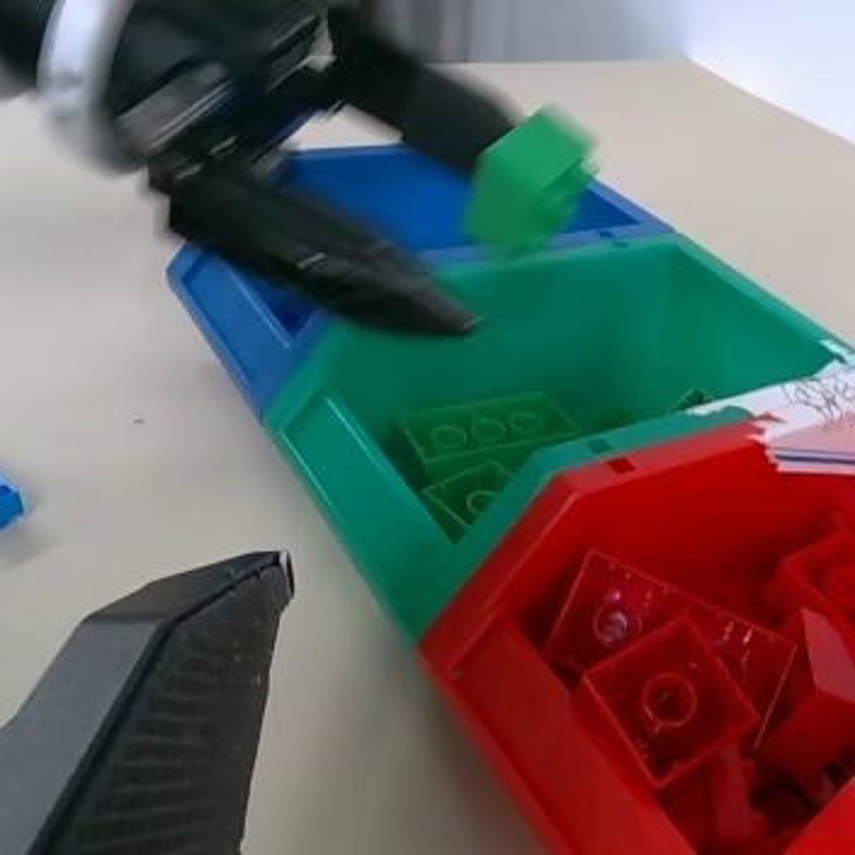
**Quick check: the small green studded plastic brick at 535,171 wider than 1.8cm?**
Yes.

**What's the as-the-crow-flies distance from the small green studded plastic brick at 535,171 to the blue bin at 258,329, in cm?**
13.7

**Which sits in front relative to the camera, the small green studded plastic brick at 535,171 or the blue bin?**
small green studded plastic brick

